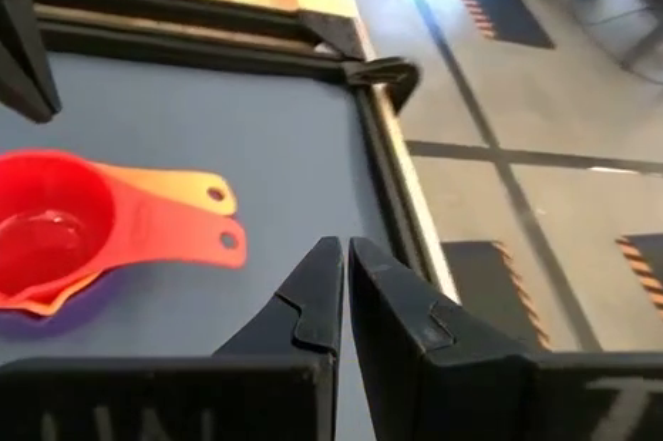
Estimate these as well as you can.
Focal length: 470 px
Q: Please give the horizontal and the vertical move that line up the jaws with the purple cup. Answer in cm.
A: Adjust 15.3 cm left and 9.4 cm down.
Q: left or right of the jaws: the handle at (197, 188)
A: left
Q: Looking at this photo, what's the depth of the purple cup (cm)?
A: Around 23.2 cm.
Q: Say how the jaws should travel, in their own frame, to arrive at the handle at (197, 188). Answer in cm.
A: You'd move 7.2 cm left, 3.5 cm down and 14.1 cm forward.
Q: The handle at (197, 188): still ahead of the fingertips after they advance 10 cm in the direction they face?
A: yes
